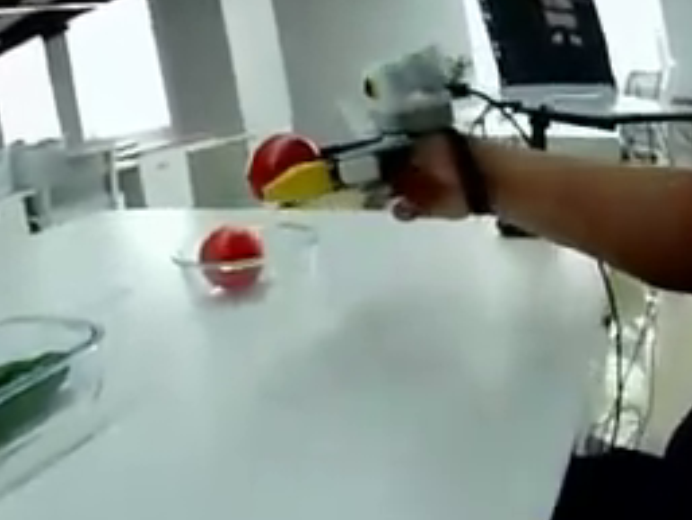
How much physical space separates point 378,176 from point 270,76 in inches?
172.60

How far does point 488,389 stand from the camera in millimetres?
409

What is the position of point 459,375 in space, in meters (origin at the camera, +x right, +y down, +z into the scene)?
(0.090, 0.086, 0.432)

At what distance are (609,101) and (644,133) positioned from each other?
2.684m

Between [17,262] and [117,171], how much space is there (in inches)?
85.39

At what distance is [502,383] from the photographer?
1.368 feet

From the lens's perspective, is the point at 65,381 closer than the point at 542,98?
Yes

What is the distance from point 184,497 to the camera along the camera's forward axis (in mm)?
309

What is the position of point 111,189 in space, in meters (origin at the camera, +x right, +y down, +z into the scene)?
(-1.219, -0.385, 2.819)

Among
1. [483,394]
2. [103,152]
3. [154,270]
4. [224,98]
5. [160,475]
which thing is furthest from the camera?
[224,98]

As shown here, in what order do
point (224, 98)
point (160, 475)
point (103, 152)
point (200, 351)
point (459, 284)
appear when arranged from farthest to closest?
point (224, 98), point (103, 152), point (459, 284), point (200, 351), point (160, 475)

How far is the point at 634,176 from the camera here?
0.443 meters

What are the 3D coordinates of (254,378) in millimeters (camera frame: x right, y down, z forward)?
(-73, 96, 454)

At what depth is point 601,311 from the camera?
1.718 ft

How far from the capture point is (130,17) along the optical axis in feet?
16.004

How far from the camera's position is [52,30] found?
5110 mm

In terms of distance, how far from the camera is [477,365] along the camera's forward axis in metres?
0.448

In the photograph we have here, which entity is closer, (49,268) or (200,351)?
(200,351)

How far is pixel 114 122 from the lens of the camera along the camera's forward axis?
525.0 cm

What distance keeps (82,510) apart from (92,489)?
0.85 inches

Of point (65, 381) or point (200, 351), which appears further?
point (200, 351)

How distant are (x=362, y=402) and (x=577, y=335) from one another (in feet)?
0.704

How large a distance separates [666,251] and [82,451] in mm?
484
